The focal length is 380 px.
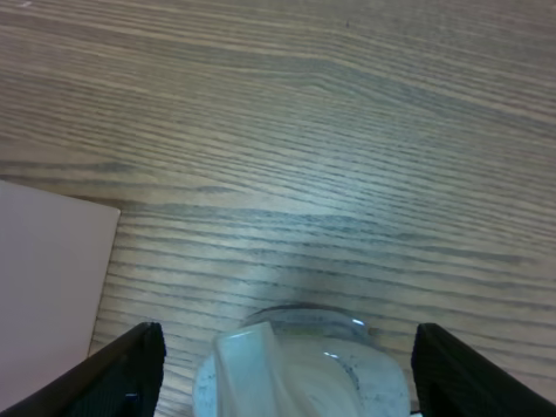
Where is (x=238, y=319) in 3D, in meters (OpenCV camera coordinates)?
(-0.025, 0.070, 0.242)

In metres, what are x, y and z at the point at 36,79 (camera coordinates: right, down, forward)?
(-0.176, -0.094, 0.276)

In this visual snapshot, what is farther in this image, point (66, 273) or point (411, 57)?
point (411, 57)

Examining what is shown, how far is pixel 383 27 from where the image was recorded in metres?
0.258

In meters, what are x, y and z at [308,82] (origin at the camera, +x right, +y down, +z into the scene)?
(0.021, -0.086, 0.258)

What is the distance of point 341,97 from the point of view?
0.835 feet

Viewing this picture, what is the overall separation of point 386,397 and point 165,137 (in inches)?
8.15

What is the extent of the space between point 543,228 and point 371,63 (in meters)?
0.152

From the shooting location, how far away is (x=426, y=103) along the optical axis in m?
0.249

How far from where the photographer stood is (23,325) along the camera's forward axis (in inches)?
7.14

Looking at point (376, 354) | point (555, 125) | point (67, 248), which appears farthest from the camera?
point (555, 125)

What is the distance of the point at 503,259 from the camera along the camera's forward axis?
0.232m

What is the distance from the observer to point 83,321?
233mm

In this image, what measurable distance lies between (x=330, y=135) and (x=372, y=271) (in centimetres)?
9.2

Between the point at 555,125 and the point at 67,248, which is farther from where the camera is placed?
the point at 555,125

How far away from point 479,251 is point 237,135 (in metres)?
0.173

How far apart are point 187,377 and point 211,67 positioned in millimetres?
207

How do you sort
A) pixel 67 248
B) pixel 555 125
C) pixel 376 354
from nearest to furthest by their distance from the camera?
1. pixel 376 354
2. pixel 67 248
3. pixel 555 125

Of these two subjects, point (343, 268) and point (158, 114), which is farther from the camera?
point (158, 114)

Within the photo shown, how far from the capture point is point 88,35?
27.7 cm

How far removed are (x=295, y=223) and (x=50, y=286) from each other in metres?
0.142

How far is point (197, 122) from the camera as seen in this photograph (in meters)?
0.261

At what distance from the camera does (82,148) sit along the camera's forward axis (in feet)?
0.873
